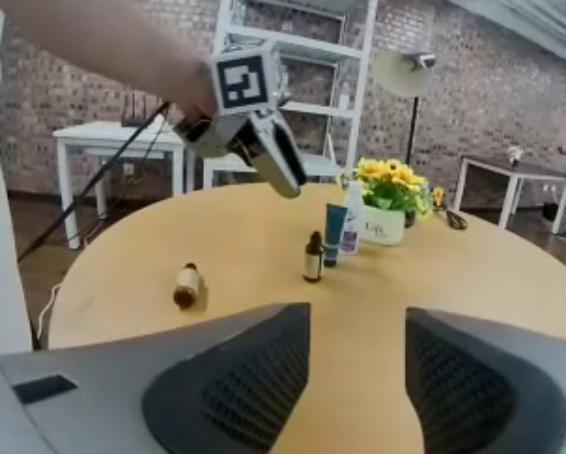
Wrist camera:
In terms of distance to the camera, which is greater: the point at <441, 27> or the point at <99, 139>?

the point at <441, 27>

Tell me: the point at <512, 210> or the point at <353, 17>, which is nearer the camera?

the point at <353, 17>

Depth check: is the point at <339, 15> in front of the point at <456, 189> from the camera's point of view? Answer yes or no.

yes

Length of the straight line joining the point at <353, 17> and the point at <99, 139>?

about 2.19 meters

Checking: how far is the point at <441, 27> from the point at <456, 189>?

about 1.83 meters

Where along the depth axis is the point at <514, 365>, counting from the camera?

about 0.05 meters

